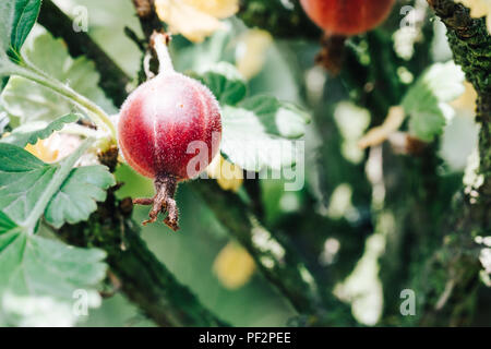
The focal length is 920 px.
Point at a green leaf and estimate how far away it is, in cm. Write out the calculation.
Pixel: (254, 142)
Opposite edges: (222, 119), (295, 163)
Span in the image = sqrt((295 - 222)^2 + (163 - 119)^2) = 85 px
Actual span: about 1.6 cm
Depth = focal length * actual span / span in the image = 920 * 1.6 / 85 = 17.3 cm
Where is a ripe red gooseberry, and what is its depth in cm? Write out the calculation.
Pixel: (168, 132)
Opposite edges: (166, 36), (166, 221)
Span in the image = 221 - 36 = 185 px
Actual span: about 3.1 cm
Depth = focal length * actual span / span in the image = 920 * 3.1 / 185 = 15.4 cm
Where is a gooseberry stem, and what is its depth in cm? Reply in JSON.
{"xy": [162, 51], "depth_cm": 16.5}
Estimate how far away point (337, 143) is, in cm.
25.5
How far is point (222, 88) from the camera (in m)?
0.184
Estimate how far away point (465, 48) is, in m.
0.161
